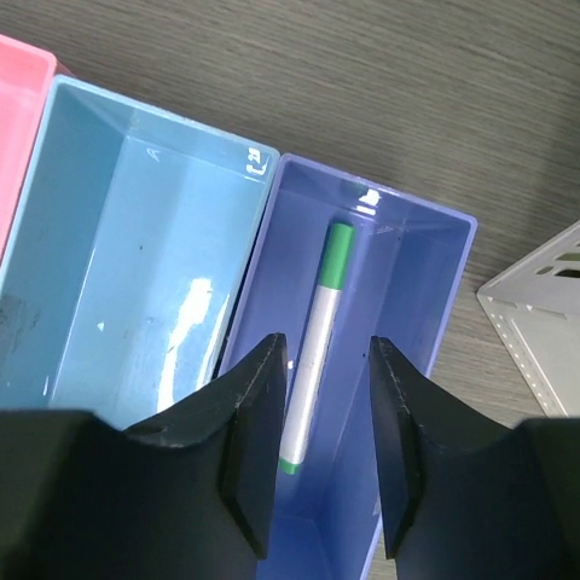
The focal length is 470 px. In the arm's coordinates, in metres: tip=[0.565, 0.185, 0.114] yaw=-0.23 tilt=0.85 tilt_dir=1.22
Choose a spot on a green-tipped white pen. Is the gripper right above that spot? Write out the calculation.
Green-tipped white pen: at (331, 274)
Going straight down, the gripper lands at: (308, 322)
Gap right in the image ~ 0.010 m
Gap up in the image ~ 0.023 m
Image right, in the arm's axes = (cos(yaw), sin(yaw)) = (cos(-0.23), sin(-0.23)) = (0.974, -0.228)
Image up, in the arm's axes = (-sin(yaw), cos(yaw)) = (0.228, 0.974)
Move = gap right * image right + gap up * image up = 0.010 * (0.974, -0.228) + 0.023 * (0.228, 0.974) = (0.015, 0.020) m
Goal = tip + move = (0.565, 0.185) + (0.015, 0.020) = (0.580, 0.205) m
Distance to move = sqrt(0.015**2 + 0.020**2) = 0.025 m
Lined up (within 0.02 m)? 0.025 >= 0.02, so no
